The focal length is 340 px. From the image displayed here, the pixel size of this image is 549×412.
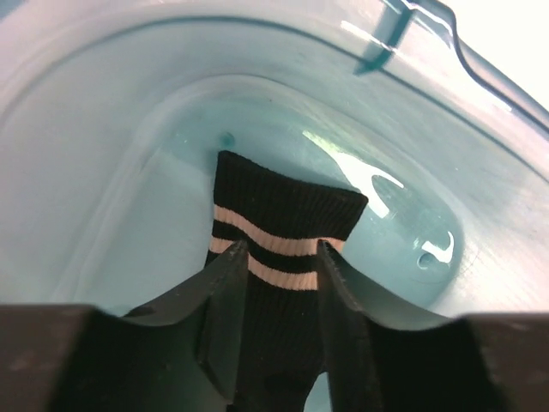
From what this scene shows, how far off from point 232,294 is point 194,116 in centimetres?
8.4

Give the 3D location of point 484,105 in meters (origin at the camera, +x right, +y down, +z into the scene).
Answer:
(0.047, -0.023, 0.076)

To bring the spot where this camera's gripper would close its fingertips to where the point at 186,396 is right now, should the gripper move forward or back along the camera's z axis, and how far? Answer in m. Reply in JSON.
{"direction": "back", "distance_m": 0.082}

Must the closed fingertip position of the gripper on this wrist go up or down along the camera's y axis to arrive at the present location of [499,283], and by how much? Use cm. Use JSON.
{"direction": "down", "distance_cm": 2.8}

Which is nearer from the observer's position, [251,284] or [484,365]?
[484,365]

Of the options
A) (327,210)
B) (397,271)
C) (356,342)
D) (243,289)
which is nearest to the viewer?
(356,342)

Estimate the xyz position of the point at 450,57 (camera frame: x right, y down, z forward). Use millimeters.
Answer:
(36, -32, 70)

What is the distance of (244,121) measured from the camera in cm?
15.3

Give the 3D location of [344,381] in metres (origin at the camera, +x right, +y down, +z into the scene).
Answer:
(0.016, 0.043, 0.082)

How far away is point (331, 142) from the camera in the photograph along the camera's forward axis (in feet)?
0.52

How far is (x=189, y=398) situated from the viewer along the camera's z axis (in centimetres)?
6.9

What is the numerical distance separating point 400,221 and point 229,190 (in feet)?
0.30

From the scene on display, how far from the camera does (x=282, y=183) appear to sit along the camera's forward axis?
0.15 meters

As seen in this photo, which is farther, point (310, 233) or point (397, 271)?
point (397, 271)

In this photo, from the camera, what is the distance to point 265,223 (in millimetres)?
157

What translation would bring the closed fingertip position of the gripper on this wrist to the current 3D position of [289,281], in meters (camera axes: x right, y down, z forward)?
(0.004, 0.018, 0.018)

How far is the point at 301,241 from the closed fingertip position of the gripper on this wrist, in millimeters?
14

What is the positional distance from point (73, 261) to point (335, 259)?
0.14 metres

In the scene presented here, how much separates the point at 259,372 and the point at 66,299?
11.4cm

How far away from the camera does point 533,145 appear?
83mm

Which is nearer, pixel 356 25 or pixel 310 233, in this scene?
pixel 356 25

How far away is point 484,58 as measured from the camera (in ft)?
0.49

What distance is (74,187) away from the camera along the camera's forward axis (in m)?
0.14

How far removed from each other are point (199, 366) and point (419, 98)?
3.07 inches

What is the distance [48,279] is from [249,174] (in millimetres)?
119

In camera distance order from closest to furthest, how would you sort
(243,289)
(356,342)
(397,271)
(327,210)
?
(356,342) < (243,289) < (327,210) < (397,271)

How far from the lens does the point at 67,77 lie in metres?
0.07
